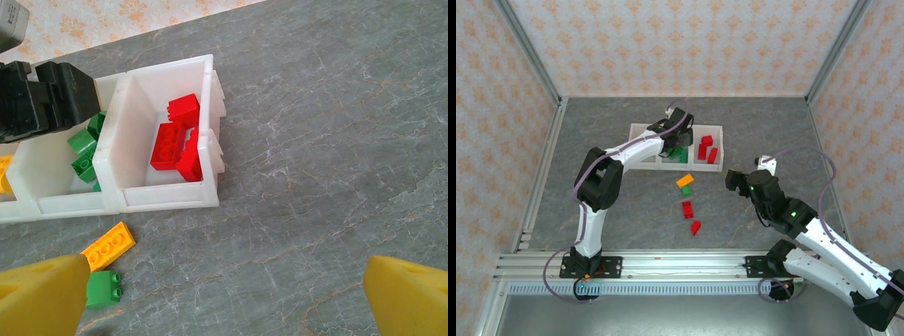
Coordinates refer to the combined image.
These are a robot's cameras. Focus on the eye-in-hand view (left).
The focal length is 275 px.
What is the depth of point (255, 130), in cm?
36.1
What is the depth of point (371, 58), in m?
0.37
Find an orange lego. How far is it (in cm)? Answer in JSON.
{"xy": [108, 246], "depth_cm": 31.2}
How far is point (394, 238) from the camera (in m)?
0.26
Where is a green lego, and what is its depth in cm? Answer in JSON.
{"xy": [102, 288], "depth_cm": 28.1}
